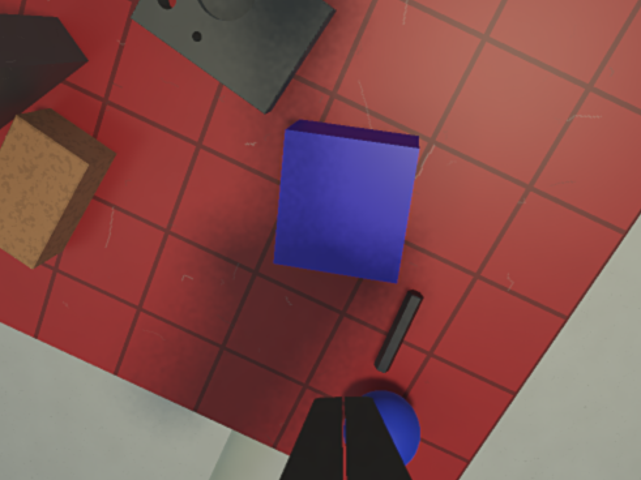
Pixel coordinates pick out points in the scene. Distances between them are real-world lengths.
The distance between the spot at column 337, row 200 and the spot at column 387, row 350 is 0.093 metres.
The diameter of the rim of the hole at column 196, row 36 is 0.005 metres.
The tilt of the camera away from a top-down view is 23 degrees.
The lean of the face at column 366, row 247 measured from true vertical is 90 degrees.
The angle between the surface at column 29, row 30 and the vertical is 0 degrees.
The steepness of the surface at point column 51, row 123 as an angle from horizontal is 90 degrees.
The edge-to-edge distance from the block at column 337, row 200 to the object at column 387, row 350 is 0.017 metres.
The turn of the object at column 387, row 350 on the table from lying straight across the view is 70 degrees.
